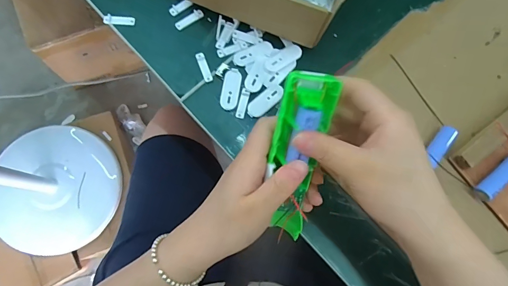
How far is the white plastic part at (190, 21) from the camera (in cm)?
42.0
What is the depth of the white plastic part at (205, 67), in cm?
40.5
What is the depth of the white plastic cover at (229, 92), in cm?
40.2
